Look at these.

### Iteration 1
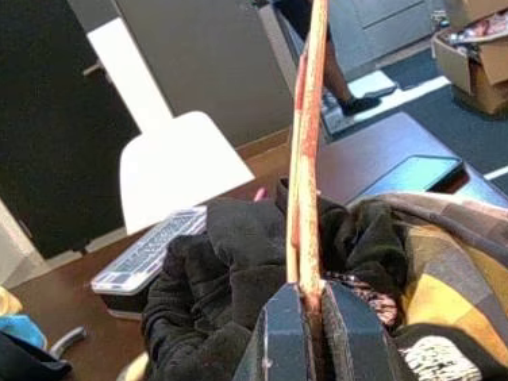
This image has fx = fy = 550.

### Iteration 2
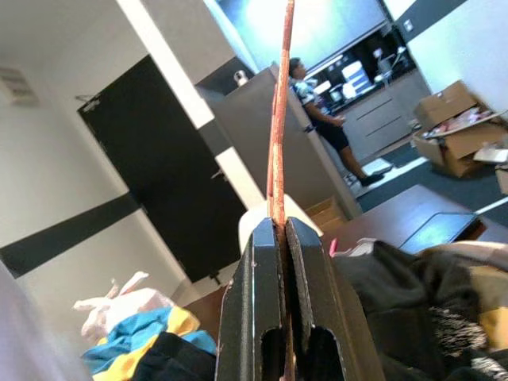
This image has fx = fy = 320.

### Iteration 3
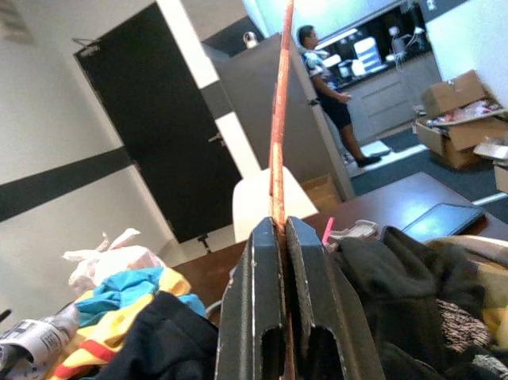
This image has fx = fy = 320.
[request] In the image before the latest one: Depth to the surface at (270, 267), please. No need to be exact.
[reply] 8 cm
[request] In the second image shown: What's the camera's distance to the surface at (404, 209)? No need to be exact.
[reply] 61 cm
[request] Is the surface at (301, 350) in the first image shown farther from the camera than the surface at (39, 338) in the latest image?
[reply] No
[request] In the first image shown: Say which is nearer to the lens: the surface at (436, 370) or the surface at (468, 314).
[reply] The surface at (436, 370)
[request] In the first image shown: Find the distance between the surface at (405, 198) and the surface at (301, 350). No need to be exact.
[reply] 30 cm
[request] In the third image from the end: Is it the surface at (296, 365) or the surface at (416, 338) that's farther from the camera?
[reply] The surface at (416, 338)
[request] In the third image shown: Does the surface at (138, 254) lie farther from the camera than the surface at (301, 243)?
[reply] Yes
